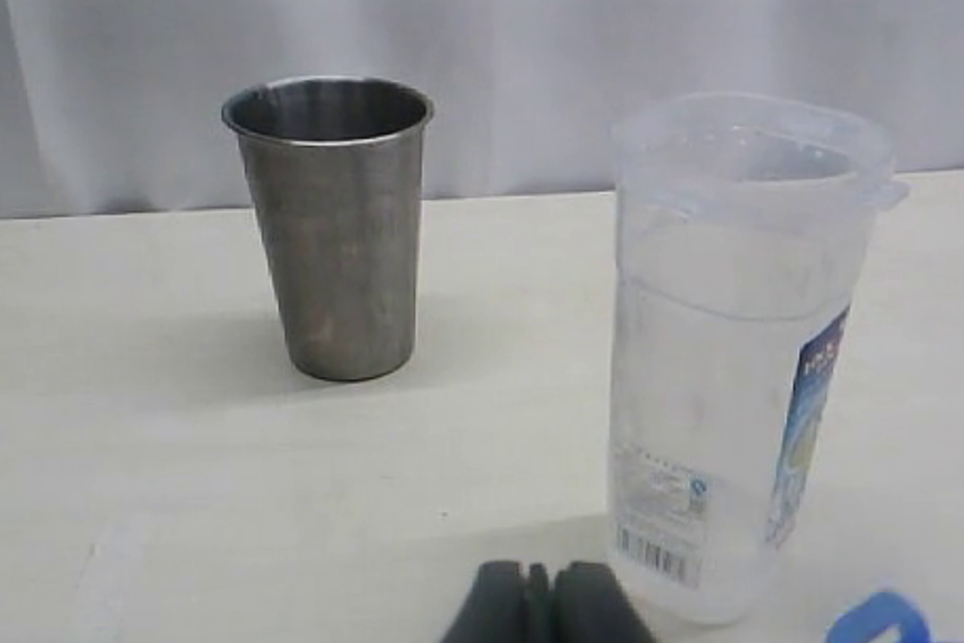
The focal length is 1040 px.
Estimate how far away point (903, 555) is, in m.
0.402
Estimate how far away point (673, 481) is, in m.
0.331
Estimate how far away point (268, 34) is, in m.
0.604
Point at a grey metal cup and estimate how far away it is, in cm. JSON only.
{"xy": [334, 146], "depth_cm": 41.5}
